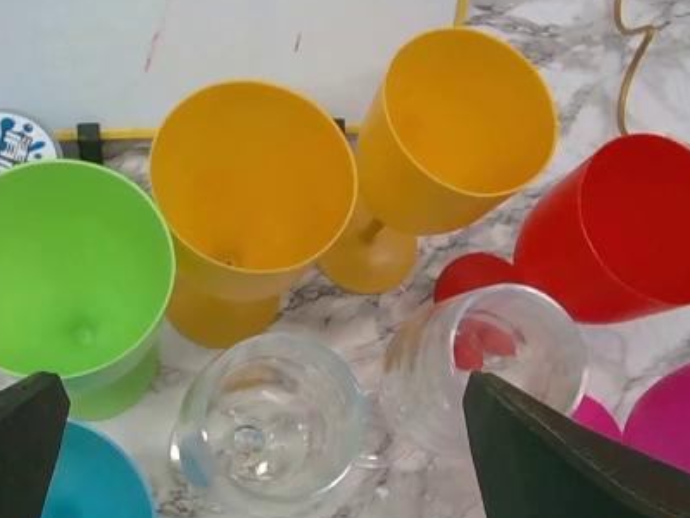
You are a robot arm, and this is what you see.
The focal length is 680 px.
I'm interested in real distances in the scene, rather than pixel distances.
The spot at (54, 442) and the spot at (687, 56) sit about six hundred fifteen millimetres from each other.
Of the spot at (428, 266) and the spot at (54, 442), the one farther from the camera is the spot at (428, 266).
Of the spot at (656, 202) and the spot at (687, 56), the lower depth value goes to the spot at (656, 202).
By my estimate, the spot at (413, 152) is three hundred eighty-five millimetres from the camera.
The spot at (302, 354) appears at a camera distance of two hundred forty-four millimetres.
